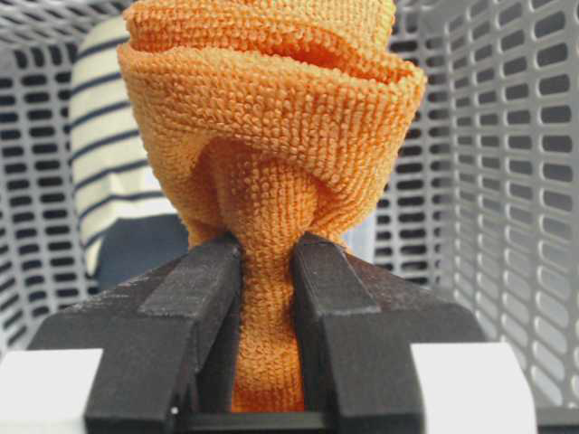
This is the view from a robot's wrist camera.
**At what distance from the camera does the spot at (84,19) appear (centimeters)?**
By my estimate, the spot at (84,19) is 38.3 cm from the camera.

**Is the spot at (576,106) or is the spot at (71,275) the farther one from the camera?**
Looking at the spot at (576,106) and the spot at (71,275), the one further back is the spot at (71,275).

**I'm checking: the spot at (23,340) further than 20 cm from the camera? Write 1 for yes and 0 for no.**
1

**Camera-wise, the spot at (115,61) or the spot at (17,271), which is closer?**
In this photo, of the spot at (115,61) and the spot at (17,271), the one closer to the camera is the spot at (115,61).

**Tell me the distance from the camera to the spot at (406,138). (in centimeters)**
In camera coordinates, the spot at (406,138) has a depth of 48.7 cm.

